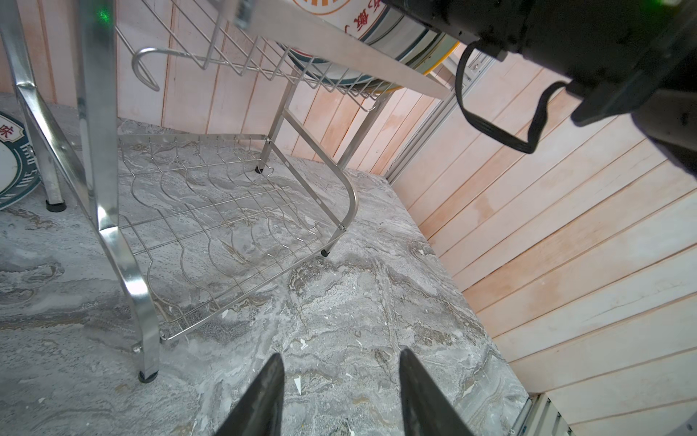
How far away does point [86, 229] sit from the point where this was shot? about 30 centimeters
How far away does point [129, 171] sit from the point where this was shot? about 37 centimeters
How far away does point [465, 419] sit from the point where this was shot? about 42 centimeters
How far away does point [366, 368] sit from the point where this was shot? about 38 centimeters
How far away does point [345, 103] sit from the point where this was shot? about 63 centimeters
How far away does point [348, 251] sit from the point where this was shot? about 52 centimeters
